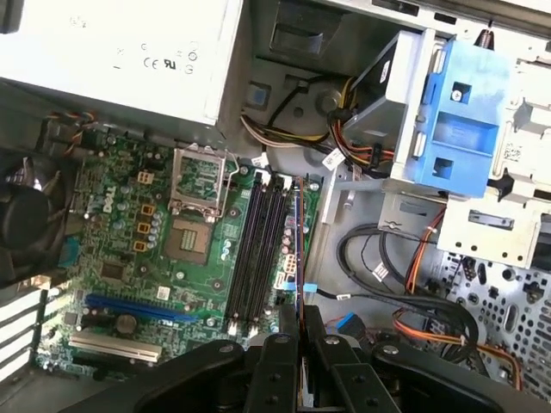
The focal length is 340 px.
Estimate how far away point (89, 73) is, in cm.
18.9
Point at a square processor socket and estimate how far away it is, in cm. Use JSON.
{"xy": [188, 240], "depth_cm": 33.7}
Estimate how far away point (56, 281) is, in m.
0.32
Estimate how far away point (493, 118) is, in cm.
19.0
